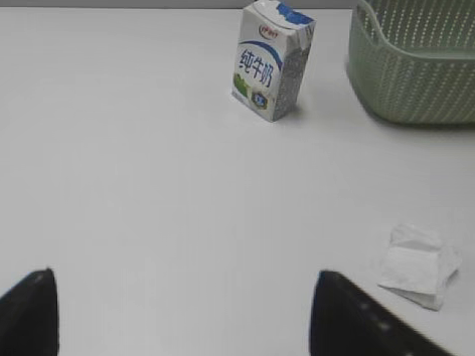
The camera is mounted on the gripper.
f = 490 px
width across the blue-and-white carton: 0.07 metres
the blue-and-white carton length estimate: 0.11 metres
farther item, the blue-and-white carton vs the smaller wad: the blue-and-white carton
